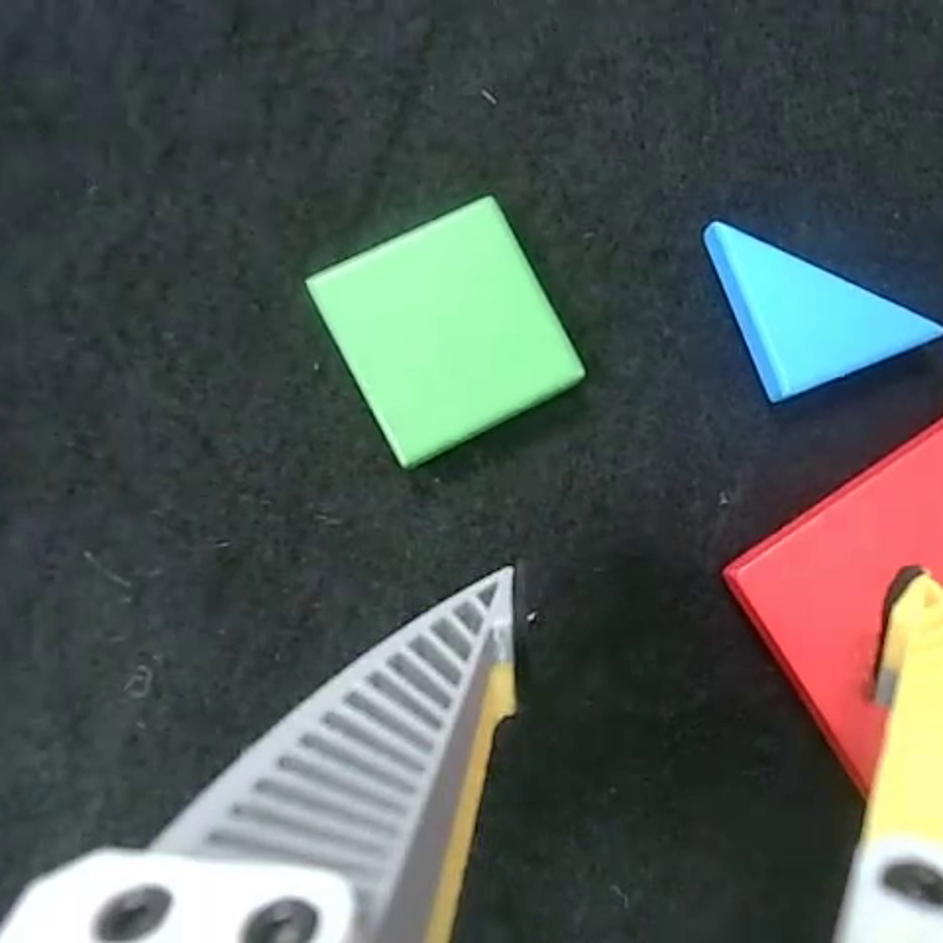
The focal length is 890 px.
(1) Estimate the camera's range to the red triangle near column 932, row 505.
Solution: 15.8 centimeters.
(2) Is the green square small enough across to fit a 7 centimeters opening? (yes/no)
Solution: Yes.
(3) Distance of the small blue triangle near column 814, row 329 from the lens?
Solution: 16.0 centimeters.
